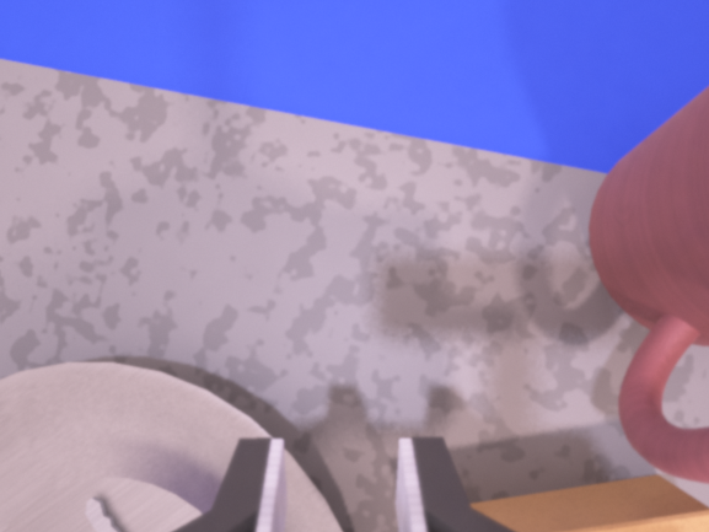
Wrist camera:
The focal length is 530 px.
* **deeper object, the spot at (20,85) vs the key seen at (108,530):** spot at (20,85)
* **the spot at (182,320) to the spot at (682,316) depth separation (mm):** 53
* **sensor-to-spot at (241,198) distance (mm):** 193
* **distance camera to the spot at (344,466) (mm):** 178
* **real distance the key seen at (108,530) to the spot at (682,316) (mm):** 190
* **the spot at (241,381) camera depth (mm):** 186
* **sensor-to-spot at (183,49) distance (mm):** 204
* **the spot at (241,381)–the spot at (241,198) distance (mm):** 66
